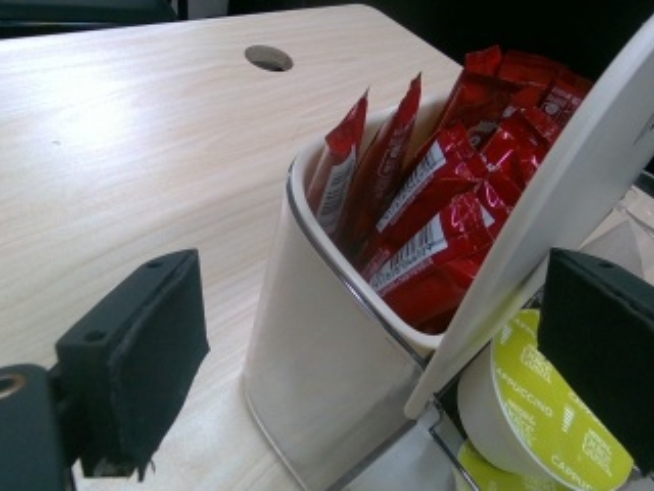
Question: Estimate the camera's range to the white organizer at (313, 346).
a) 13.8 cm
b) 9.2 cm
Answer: a

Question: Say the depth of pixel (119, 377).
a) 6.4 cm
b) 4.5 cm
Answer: a

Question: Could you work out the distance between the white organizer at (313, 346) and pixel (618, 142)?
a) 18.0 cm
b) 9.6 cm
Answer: b

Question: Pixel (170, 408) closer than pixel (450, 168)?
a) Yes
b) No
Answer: a

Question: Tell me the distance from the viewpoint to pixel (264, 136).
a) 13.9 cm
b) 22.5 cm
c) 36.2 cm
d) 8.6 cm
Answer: c

